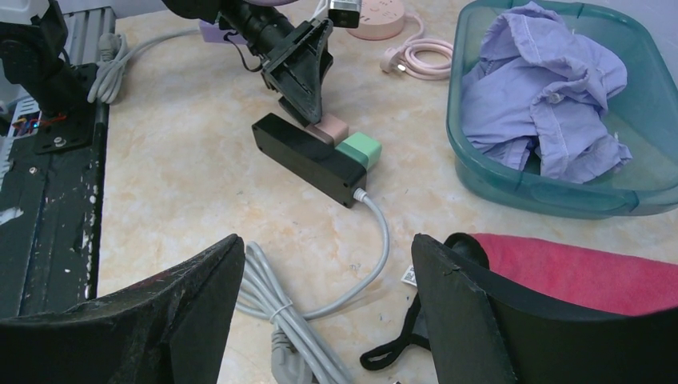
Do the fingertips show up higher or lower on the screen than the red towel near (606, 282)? higher
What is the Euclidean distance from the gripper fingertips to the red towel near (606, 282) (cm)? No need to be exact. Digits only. 33
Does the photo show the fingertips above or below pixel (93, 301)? above
